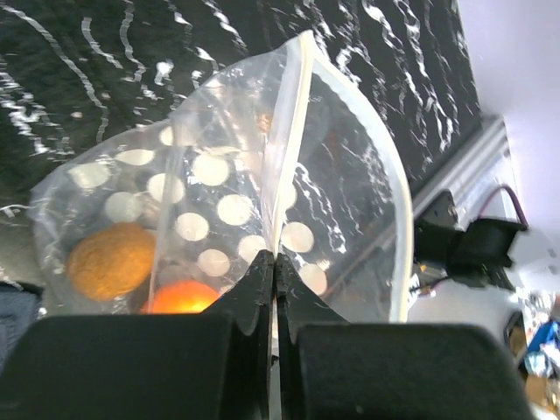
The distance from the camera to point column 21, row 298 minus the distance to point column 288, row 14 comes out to -10.5 centimeters.
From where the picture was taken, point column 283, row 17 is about 35.6 centimeters away.
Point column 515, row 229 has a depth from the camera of 41.2 centimeters.
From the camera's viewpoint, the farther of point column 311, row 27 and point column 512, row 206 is point column 512, row 206.
